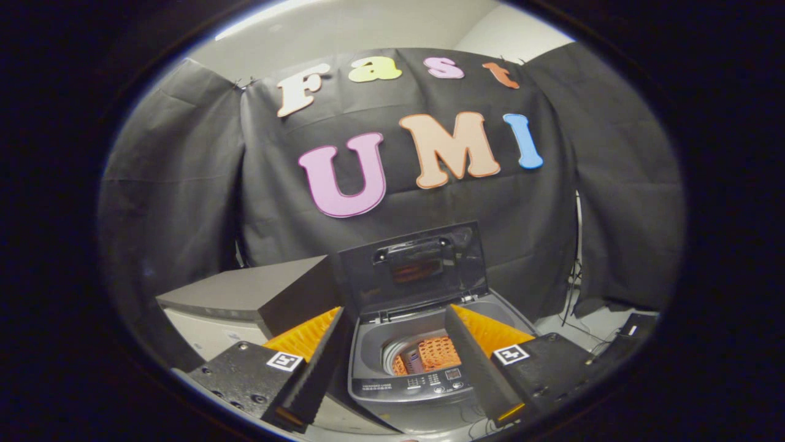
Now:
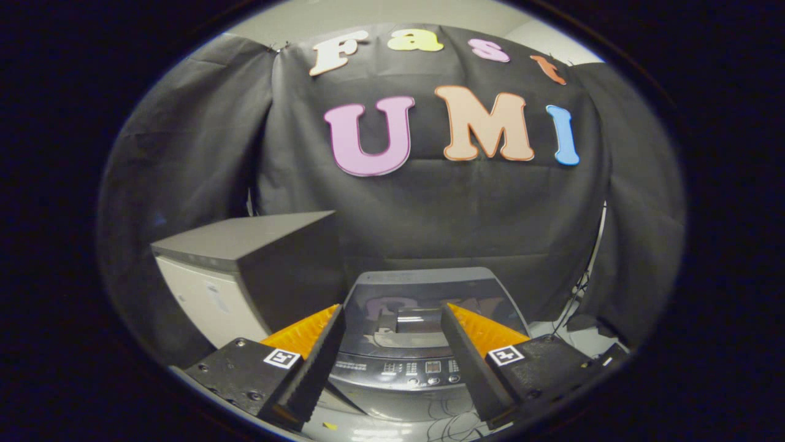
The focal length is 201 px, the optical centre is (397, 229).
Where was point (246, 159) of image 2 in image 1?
[230, 208]
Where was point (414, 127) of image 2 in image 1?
[386, 163]
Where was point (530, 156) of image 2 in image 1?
[496, 169]
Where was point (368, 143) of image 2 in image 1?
[345, 185]
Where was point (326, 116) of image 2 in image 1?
[301, 161]
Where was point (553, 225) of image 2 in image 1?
[531, 228]
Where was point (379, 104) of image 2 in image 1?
[349, 143]
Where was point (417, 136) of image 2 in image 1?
[390, 171]
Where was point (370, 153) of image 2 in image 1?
[348, 194]
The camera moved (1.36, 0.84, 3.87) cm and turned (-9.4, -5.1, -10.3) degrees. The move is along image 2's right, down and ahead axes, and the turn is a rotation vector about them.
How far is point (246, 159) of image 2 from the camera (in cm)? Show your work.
In image 1: (230, 208)
Lens distortion: too large to triangulate
Depth by eye ≈ 53.6 cm
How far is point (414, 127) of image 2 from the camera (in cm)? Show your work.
In image 1: (386, 163)
Lens distortion: too large to triangulate
Depth by eye ≈ 53.8 cm
